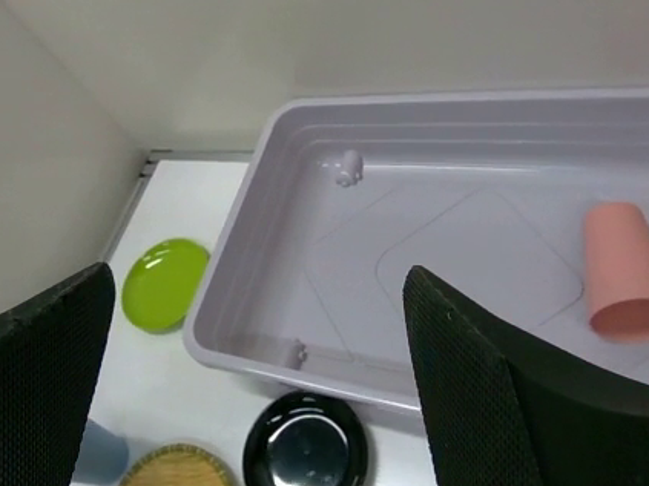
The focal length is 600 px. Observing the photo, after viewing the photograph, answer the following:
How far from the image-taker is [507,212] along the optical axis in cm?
76.8

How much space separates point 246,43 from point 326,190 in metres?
0.24

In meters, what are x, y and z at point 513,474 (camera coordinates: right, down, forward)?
(0.025, 0.030, 0.083)

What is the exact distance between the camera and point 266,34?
750mm

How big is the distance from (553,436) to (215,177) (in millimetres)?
951

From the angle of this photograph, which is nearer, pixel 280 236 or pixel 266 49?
pixel 266 49

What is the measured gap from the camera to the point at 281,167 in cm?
85.5

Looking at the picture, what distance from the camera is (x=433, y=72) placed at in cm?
73.8

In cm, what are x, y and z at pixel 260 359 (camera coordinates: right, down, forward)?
(-8.3, 14.7, 77.5)

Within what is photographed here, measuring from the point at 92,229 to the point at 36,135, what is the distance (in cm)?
19.5

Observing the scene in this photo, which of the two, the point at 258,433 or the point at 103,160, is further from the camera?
the point at 103,160

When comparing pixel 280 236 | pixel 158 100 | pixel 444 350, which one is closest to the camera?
pixel 444 350

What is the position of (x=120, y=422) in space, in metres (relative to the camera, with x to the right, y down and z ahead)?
(-0.278, 0.243, 0.817)

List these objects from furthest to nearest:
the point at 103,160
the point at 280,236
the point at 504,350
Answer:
the point at 103,160 → the point at 280,236 → the point at 504,350

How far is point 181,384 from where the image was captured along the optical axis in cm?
81.3

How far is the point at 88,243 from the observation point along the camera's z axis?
1.02 m

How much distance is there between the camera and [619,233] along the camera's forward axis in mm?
642

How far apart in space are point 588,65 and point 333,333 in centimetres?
42.7

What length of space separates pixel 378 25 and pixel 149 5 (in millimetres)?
303

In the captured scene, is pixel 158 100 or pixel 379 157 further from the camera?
pixel 158 100

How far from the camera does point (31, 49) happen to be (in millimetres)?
874

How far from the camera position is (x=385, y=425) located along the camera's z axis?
69.5cm

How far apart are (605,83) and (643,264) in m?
0.21
